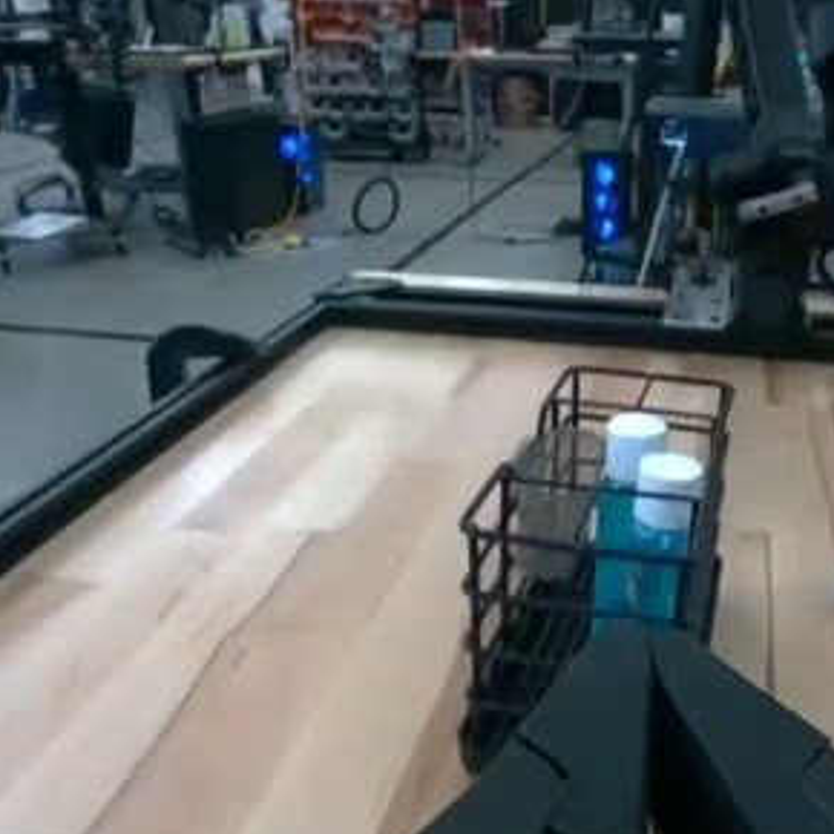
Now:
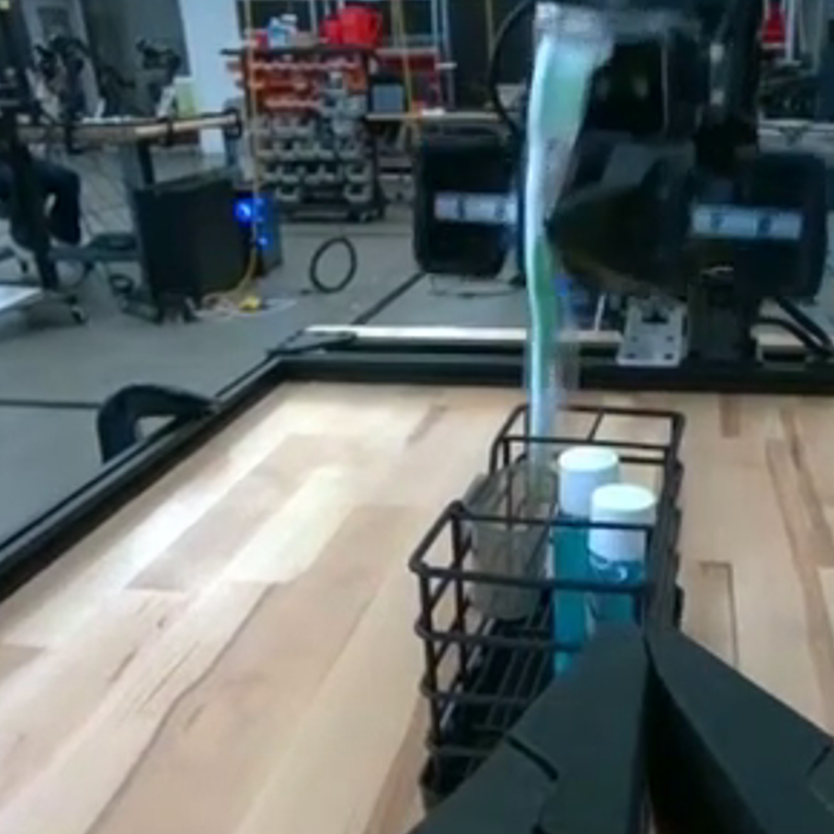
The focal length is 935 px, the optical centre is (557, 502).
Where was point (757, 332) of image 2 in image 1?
[807, 298]
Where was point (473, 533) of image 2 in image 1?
[520, 495]
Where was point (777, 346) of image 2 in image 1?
[826, 314]
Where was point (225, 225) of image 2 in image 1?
[270, 161]
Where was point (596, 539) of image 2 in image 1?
[642, 507]
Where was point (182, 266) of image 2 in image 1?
[226, 200]
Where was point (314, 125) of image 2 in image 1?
[362, 60]
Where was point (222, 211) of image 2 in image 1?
[268, 146]
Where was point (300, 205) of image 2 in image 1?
[345, 142]
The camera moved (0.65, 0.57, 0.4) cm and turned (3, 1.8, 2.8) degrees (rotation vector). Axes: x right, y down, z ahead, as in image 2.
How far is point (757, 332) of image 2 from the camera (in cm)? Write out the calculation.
In image 1: (807, 298)
Lens distortion: small
Without the rotation = (807, 298) rotated by (-3, -1.8, -2.8) degrees = (765, 339)
Parallax in x = 765 - 757 = 8 px, too small to triangulate
Depth by eye ≈ 80.7 cm
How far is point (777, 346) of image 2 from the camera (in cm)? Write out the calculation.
In image 1: (826, 314)
Lens distortion: small
Without the rotation = (826, 314) rotated by (-3, -1.8, -2.8) degrees = (784, 354)
Parallax in y = 354 - 346 = 8 px, too small to triangulate
Depth by eye ≈ 79.3 cm
